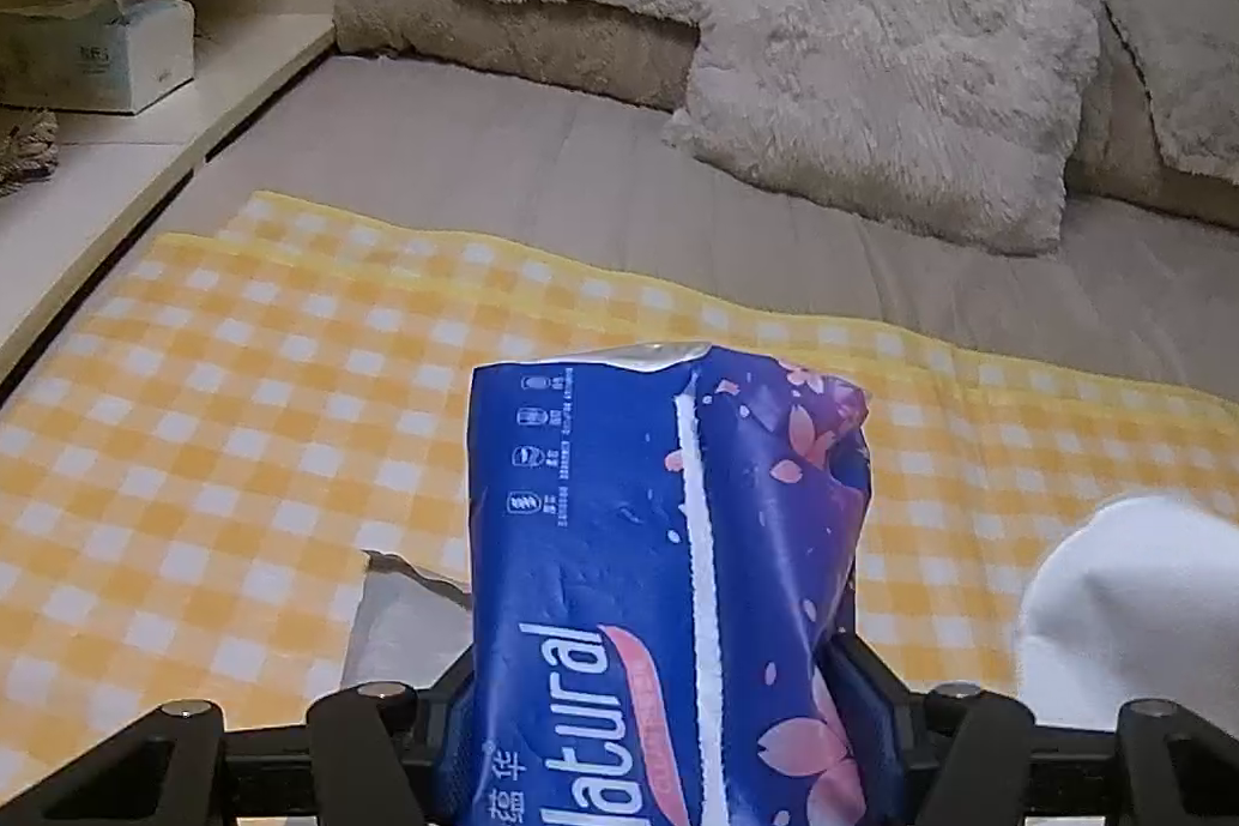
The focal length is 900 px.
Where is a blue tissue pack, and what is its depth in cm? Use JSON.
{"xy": [659, 622], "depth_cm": 12.3}
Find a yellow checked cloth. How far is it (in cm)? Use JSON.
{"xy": [197, 430], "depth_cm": 38.9}
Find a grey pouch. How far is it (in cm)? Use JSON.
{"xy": [404, 616], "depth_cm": 33.0}
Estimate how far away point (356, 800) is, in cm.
7.6
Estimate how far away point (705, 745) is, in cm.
11.1
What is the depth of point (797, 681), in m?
0.119
